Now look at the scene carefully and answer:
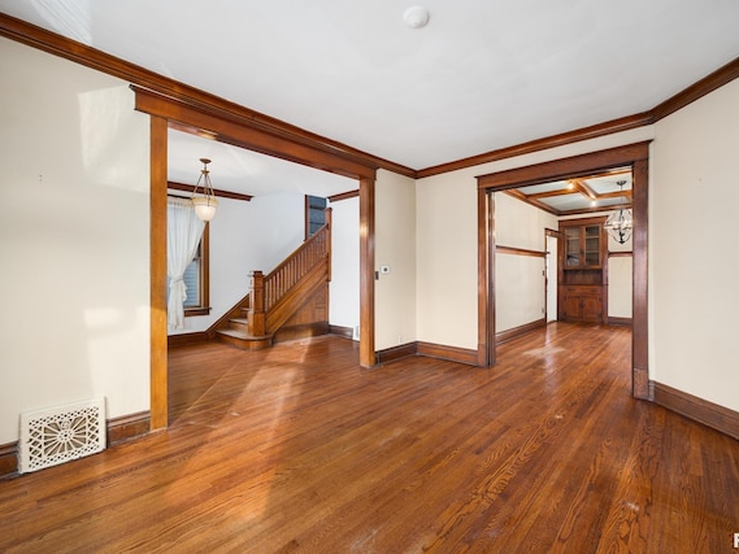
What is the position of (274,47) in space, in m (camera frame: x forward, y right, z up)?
(2.24, -0.62, 1.50)

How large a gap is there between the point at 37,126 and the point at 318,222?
5.90 m

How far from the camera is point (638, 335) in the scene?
10.4 feet

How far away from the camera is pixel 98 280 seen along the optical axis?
2.41 metres

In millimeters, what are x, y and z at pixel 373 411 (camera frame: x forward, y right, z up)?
(2964, 39, -1182)

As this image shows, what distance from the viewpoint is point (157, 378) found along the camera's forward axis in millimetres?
2668

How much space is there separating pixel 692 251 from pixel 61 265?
471cm

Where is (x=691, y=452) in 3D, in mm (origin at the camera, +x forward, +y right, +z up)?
(2206, 2165, -1179)

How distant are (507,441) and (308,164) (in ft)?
10.6

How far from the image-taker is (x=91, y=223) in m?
2.38

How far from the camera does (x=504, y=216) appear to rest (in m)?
5.98

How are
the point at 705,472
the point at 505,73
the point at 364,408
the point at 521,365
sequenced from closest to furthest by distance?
the point at 705,472 → the point at 505,73 → the point at 364,408 → the point at 521,365

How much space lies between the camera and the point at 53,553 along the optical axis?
1.50m

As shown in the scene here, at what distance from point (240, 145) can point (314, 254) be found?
345 centimetres

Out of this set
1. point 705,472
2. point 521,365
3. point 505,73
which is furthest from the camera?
point 521,365

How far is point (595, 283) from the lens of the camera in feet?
26.0

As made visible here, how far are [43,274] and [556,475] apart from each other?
11.1 feet

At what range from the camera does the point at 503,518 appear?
5.41 feet

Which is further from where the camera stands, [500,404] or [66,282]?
[500,404]

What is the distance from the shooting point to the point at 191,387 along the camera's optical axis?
369 centimetres

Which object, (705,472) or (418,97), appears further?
(418,97)

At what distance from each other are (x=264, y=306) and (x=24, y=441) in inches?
143
